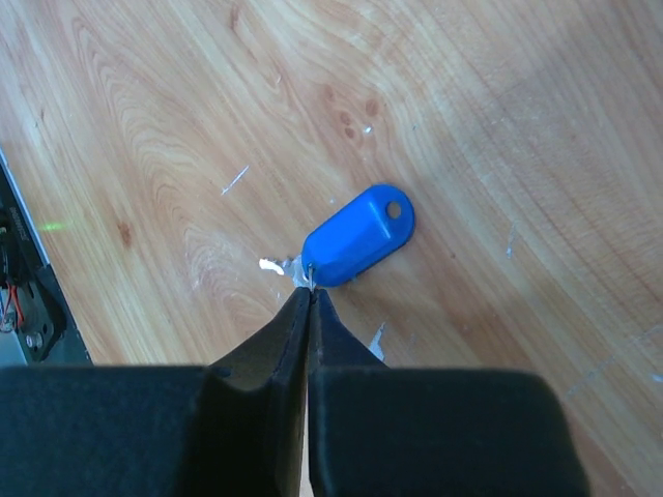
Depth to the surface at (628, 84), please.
Estimated at 0.093 m.
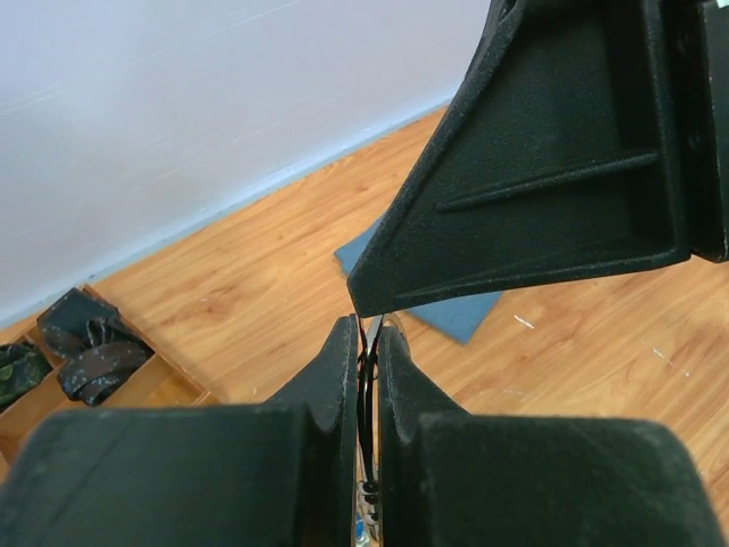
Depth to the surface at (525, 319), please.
Estimated at 0.524 m.
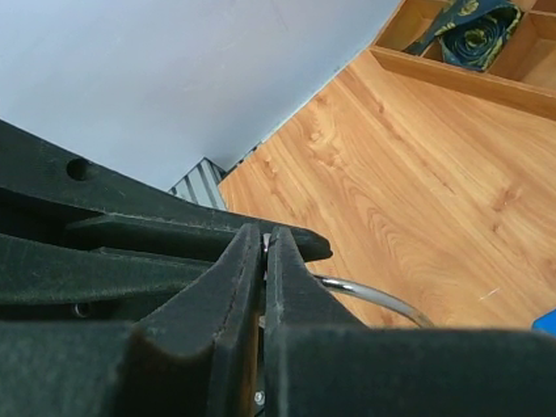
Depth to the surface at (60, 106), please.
Estimated at 0.691 m.
